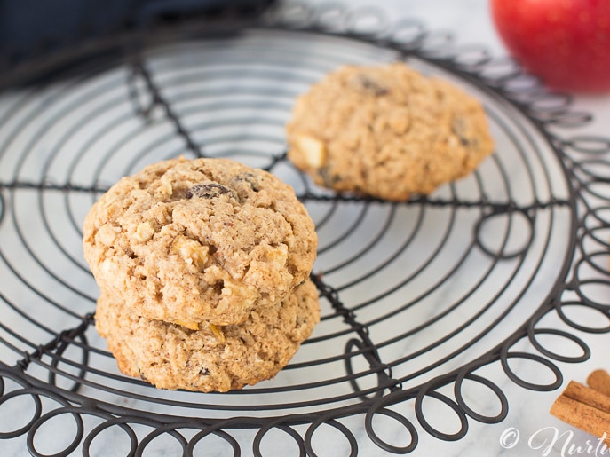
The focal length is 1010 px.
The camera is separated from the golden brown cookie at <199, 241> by 294 mm.
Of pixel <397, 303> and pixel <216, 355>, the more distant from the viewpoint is pixel <397, 303>.
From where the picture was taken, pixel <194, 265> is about 289 mm away.
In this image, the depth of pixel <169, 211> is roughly 301 mm.
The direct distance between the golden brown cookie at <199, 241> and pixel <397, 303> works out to 99 mm.
